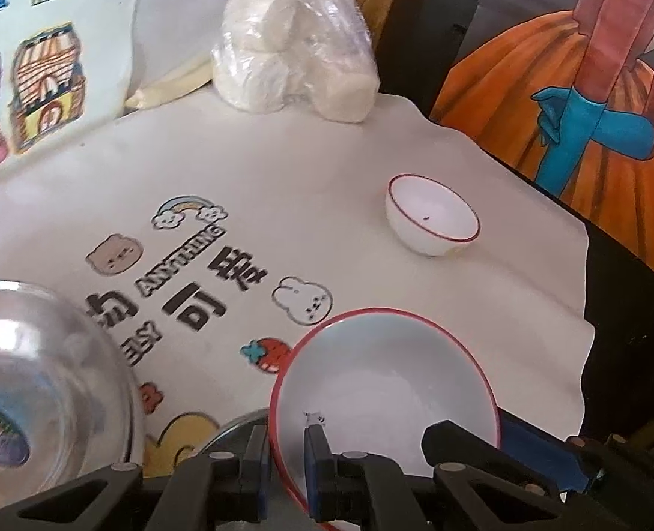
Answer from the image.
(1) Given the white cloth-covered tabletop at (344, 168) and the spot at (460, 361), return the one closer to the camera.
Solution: the spot at (460, 361)
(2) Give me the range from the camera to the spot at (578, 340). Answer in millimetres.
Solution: 368 millimetres
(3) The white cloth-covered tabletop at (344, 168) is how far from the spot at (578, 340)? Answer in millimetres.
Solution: 281 millimetres
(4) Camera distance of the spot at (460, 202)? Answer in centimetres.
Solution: 40.3 centimetres
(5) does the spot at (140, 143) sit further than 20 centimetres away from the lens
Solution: yep
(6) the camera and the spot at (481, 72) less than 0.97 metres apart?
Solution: yep
